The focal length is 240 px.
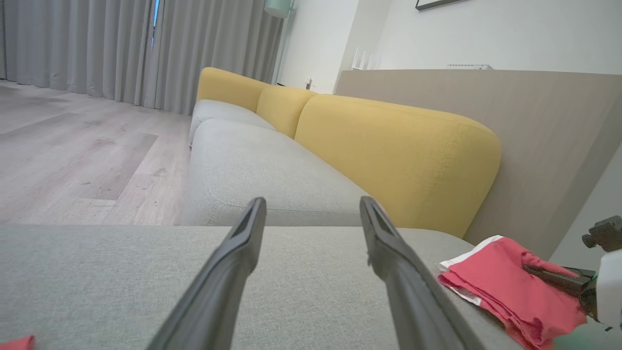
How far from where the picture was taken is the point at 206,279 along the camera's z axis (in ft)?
0.216

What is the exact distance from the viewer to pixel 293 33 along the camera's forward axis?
2757 mm

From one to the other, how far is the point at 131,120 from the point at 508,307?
2.728 meters

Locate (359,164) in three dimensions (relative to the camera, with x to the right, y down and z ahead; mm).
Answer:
(198, -90, 978)

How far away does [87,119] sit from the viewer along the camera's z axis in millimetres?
1782

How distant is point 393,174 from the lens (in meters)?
0.814

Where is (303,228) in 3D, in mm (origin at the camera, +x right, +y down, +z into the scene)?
(-14, 77, 435)

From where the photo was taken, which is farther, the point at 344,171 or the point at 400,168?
the point at 344,171

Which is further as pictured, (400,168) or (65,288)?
(400,168)

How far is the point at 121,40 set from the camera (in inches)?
99.96

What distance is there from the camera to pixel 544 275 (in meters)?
0.337

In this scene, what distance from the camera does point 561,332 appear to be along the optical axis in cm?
27.0

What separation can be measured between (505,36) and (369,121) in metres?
0.801

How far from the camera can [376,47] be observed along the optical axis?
183.1 cm

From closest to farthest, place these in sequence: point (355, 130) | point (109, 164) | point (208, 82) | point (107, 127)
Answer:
point (355, 130), point (109, 164), point (107, 127), point (208, 82)

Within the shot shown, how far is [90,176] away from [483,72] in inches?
68.49

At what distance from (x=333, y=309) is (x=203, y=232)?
0.660 feet

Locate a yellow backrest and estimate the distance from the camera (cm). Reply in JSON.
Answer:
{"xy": [388, 146], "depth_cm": 85.5}
